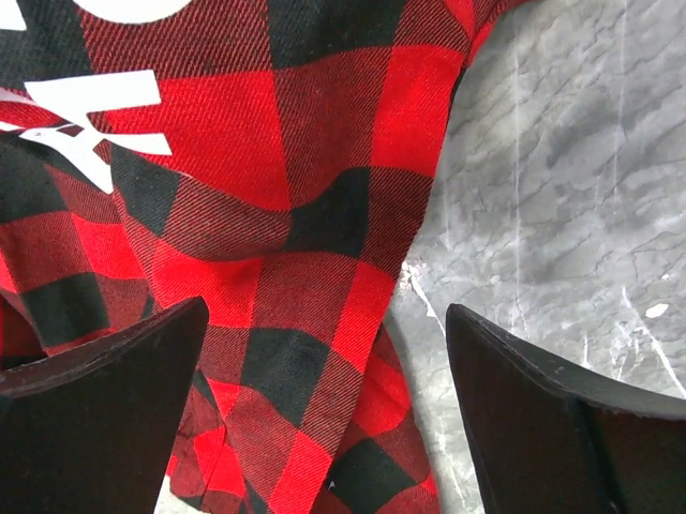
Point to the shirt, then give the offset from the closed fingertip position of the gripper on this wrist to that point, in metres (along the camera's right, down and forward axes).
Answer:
[322, 162], offset (0.000, -0.046, -0.028)

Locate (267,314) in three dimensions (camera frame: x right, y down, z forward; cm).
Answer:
(-3.0, 2.2, 16.9)

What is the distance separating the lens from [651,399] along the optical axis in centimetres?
6.9

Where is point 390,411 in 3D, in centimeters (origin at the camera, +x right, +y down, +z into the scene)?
(2.4, 7.5, 20.7)

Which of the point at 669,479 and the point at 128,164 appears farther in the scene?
the point at 128,164

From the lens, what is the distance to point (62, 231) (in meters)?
0.22

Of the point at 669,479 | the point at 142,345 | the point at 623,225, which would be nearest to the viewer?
the point at 669,479

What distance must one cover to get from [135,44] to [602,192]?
16.4 cm

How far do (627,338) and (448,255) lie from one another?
3.32 inches

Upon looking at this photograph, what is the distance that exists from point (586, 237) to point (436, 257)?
0.06 meters

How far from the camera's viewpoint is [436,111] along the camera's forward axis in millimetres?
130

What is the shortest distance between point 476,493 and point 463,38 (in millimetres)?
228

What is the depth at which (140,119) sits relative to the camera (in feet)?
0.31

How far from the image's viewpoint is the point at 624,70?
0.479 feet

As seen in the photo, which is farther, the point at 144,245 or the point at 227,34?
the point at 144,245

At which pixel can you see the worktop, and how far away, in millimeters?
(557, 194), 166 millimeters

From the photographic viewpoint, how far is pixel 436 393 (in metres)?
0.22

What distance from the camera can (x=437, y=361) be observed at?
20.9 centimetres

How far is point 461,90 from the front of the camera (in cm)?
16.2
